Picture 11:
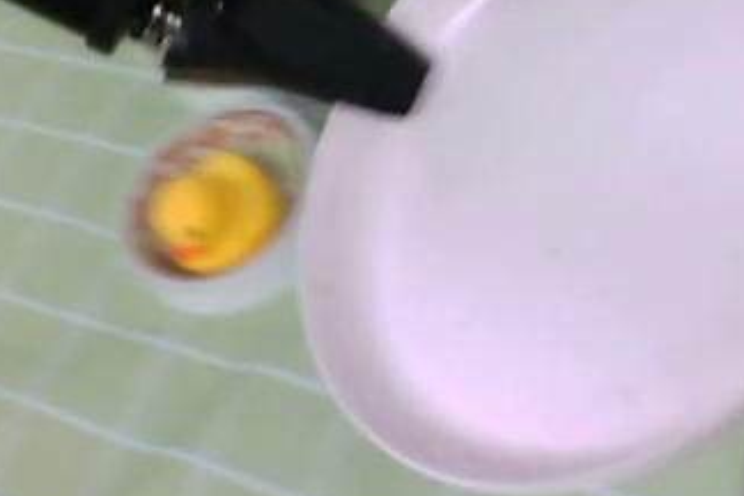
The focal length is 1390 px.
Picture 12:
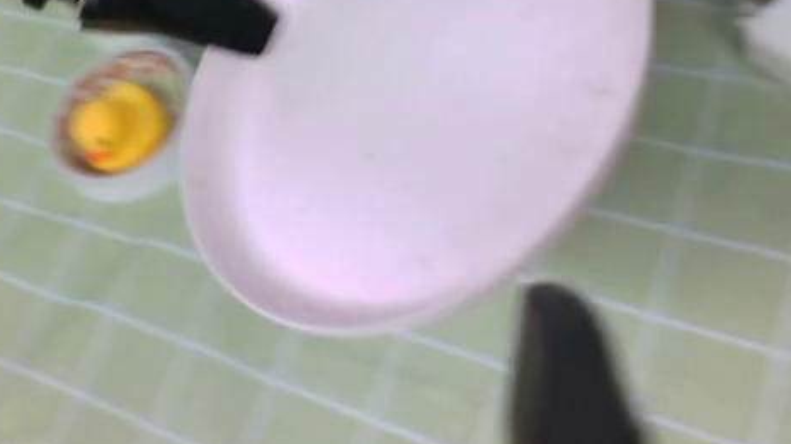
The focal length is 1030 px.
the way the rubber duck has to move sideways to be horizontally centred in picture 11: right.
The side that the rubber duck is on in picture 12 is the left.
